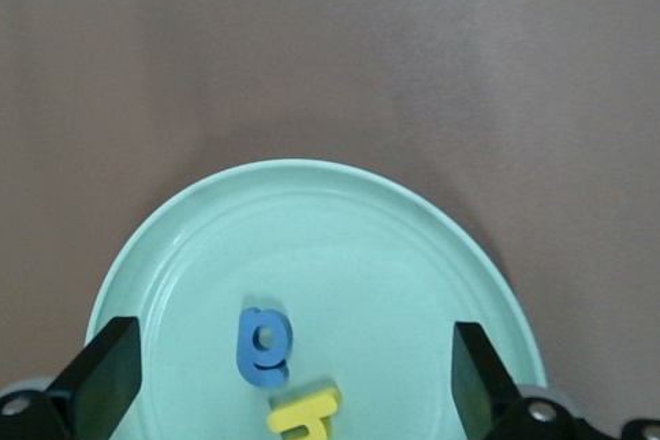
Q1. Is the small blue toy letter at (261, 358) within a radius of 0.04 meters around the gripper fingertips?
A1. No.

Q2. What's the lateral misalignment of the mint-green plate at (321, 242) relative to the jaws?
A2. Right: 0.006 meters.

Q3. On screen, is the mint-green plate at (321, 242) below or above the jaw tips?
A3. Above.

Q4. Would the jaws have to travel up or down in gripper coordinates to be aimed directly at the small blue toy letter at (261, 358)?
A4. Down.

